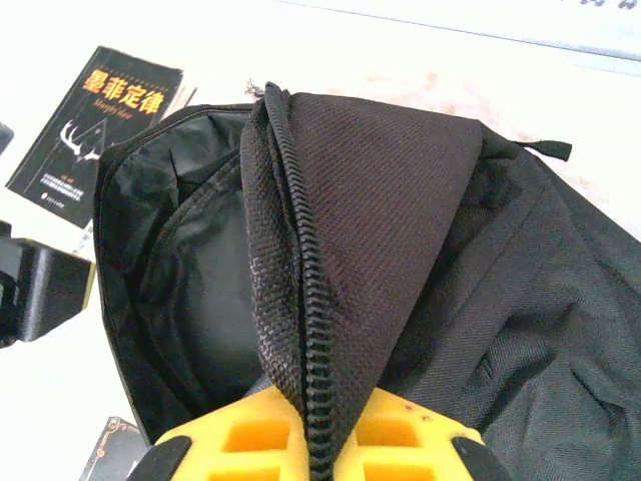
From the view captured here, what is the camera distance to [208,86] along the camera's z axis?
46.5cm

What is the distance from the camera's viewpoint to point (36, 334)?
235 mm

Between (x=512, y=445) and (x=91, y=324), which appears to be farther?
(x=91, y=324)

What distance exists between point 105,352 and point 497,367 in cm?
37.0

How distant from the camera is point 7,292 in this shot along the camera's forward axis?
0.714ft

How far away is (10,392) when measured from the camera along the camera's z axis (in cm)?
40.4

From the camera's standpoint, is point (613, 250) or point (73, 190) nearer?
point (613, 250)

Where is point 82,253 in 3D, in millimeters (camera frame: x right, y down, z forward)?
(-264, 9, 433)

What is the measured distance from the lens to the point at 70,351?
406 millimetres

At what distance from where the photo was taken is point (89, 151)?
44.8 centimetres

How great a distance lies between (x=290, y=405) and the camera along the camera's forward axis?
0.241 ft

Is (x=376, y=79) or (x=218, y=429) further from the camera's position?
(x=376, y=79)

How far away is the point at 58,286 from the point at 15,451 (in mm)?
272

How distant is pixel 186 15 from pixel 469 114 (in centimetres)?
37.2

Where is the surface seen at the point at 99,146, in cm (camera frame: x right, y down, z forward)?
(-25.3, -11.2, 44.7)

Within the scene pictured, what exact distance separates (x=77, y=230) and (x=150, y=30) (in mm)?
271

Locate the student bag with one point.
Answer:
[421,241]

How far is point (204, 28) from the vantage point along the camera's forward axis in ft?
1.602
